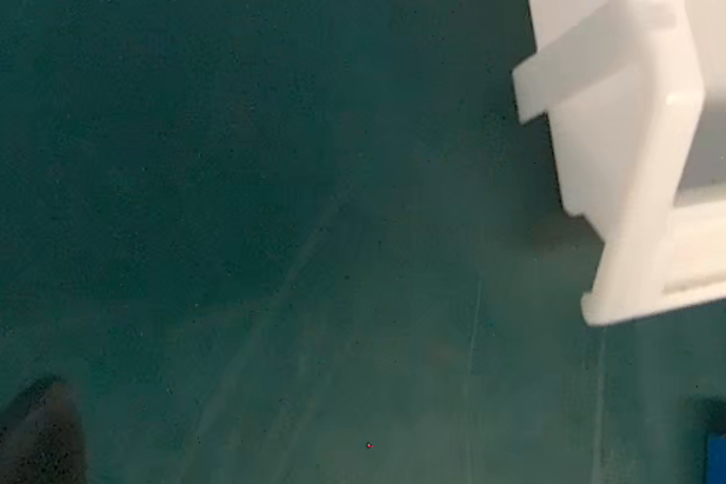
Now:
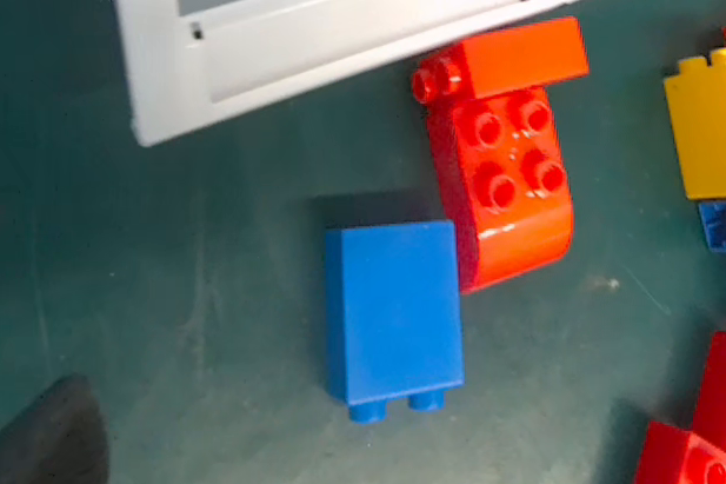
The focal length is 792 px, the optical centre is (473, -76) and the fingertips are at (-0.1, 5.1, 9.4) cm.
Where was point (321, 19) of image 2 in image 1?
out of view
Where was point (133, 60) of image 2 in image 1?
[618, 248]
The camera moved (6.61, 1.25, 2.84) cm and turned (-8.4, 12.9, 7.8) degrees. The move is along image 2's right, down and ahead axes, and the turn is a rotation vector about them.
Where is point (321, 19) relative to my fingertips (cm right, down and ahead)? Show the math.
Match in image 1: out of view, so can't triangulate
Depth ≈ 18.2 cm
Right of the camera ≈ -3.5 cm
Down from the camera ≈ 2.0 cm
Offset = (right, down, depth) - fingertips = (-3.5, 2.0, 18.2) - (-0.1, 5.1, 9.4) = (-3.4, -3.1, 8.8) cm
If I closed now, would that point be between the fingertips? no
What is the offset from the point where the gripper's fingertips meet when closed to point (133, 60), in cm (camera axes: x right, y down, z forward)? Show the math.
Match in image 1: (618, 248)
Lens distortion: small
Without the rotation = (618, 248) rotated by (8.4, -12.9, -7.8) degrees = (468, 105)
Shift in x = 468 - 133 = 335 px
Pixels from centre = 468 - 473 = -5 px
Depth = (focal length * move right - pixels from centre * move ahead) / shift = (792 * 6.61 - (-5) * 2.84) / 335 = (5235.12 - (-14.2)) / 335 = 5249.32 / 335 = 15.7 cm
Right of the camera ≈ -6.7 cm
Down from the camera ≈ 2.5 cm
Offset = (right, down, depth) - fingertips = (-6.7, 2.5, 15.7) - (-0.1, 5.1, 9.4) = (-6.6, -2.6, 6.3) cm
If I closed now, would that point be between the fingertips? no
